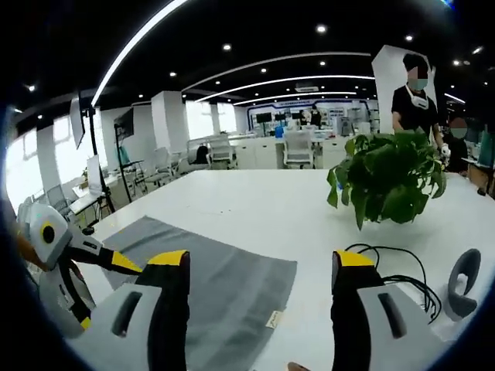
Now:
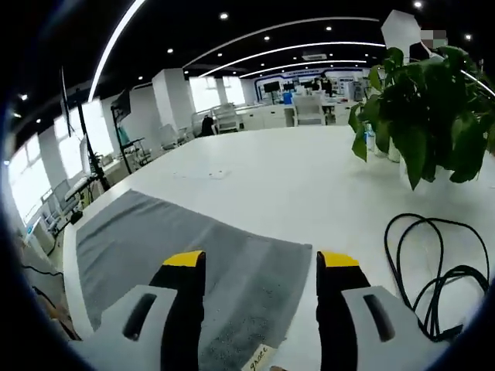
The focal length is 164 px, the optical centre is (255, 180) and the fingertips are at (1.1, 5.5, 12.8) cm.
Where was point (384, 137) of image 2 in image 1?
[346, 196]
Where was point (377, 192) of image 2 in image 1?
[339, 230]
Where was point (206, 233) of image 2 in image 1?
[231, 256]
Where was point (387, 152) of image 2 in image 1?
[347, 206]
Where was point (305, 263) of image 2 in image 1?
[292, 274]
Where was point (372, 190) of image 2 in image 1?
[336, 229]
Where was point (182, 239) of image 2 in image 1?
[210, 262]
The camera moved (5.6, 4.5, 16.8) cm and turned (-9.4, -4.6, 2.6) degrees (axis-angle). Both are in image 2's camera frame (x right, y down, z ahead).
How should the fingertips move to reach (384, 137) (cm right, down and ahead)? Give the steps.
In image 1: (346, 196)
Lens distortion: too large to triangulate
Depth ≈ 20.8 cm
Right of the camera ≈ 22.0 cm
Down from the camera ≈ -7.2 cm
Offset = (right, down, depth) − fingertips = (22.0, -7.2, 20.8) − (1.1, 5.5, 12.8) = (20.9, -12.7, 8.0) cm
Between the fingers? no
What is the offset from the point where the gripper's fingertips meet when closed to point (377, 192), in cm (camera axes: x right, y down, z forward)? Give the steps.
In image 1: (339, 230)
Lens distortion: too large to triangulate
Depth ≈ 26.1 cm
Right of the camera ≈ 24.2 cm
Down from the camera ≈ 2.4 cm
Offset = (right, down, depth) − fingertips = (24.2, 2.4, 26.1) − (1.1, 5.5, 12.8) = (23.1, -3.1, 13.3) cm
Between the fingers? no
